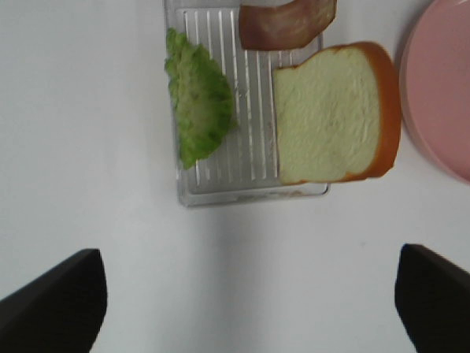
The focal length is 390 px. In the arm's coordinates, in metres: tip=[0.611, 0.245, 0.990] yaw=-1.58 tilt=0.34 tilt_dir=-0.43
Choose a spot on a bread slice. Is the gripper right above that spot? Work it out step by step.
Bread slice: at (338, 102)
Going straight down, the gripper lands at: (206, 189)
Gap right in the image ≈ 0.092 m
Gap up in the image ≈ 0.074 m
Image right, in the arm's axes = (cos(yaw), sin(yaw)) = (cos(-1.58), sin(-1.58)) = (-0.009, -1.000)
Image up, in the arm's axes = (-sin(yaw), cos(yaw)) = (1.000, -0.009)
Move = gap right × image right + gap up × image up = 0.092 × (-0.009, -1.000) + 0.074 × (1.000, -0.009) = (0.073, -0.093) m
Goal = tip + move = (0.611, 0.245) + (0.073, -0.093) = (0.684, 0.152) m
Length of the move = √(0.073² + (-0.093)²) = 0.118 m
Lined up (within 0.02 m)? 0.118 ≥ 0.02, so no
